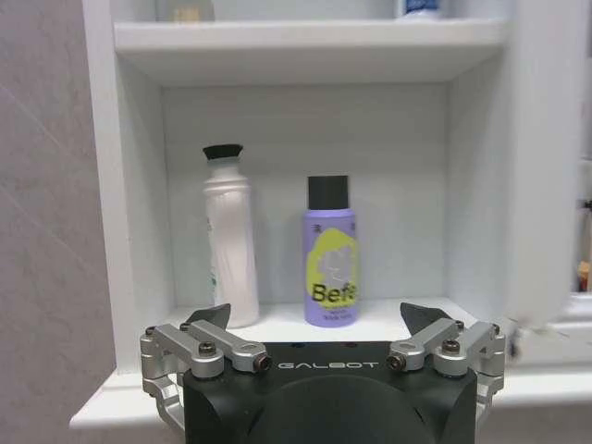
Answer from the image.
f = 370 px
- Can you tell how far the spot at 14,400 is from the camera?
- I'd estimate 37.2 cm.
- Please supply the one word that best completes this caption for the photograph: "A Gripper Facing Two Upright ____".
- Bottles
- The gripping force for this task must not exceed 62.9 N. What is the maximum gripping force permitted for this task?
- The maximum permitted gripping force is 62.9 N.
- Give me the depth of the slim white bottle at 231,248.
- Approximately 28.9 cm.
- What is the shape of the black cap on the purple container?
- The black cap is cylindrical.
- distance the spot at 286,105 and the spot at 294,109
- 0.8 cm or so.
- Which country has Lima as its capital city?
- Lima is the capital city of Peru.
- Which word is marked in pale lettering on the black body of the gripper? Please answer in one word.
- Galbot
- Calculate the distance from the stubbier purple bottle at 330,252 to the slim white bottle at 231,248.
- ~7.8 cm
